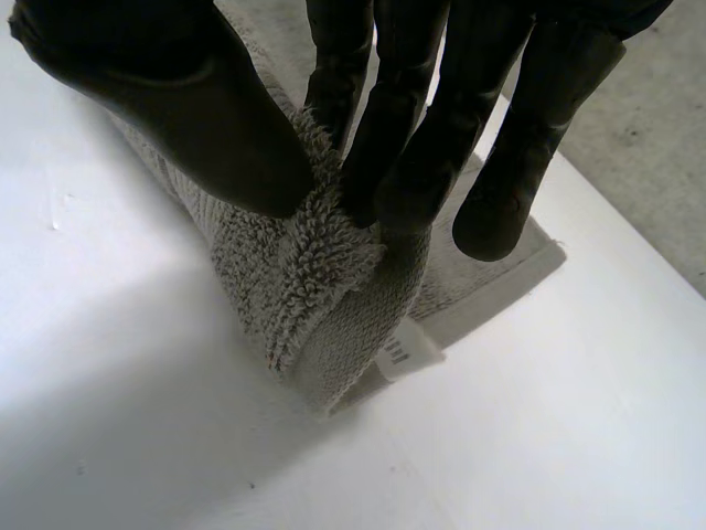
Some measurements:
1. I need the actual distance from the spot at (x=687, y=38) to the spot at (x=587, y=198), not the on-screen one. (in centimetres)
20.4 centimetres or so.
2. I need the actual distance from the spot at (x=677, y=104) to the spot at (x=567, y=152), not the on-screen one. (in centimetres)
13.1 centimetres or so.
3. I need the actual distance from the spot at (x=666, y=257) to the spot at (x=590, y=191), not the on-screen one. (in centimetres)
13.2 centimetres or so.
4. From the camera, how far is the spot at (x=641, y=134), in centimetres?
I'd say 54.7 centimetres.
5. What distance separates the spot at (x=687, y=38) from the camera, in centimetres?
About 49.6 centimetres.
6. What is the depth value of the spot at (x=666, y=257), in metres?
Its depth is about 0.562 metres.
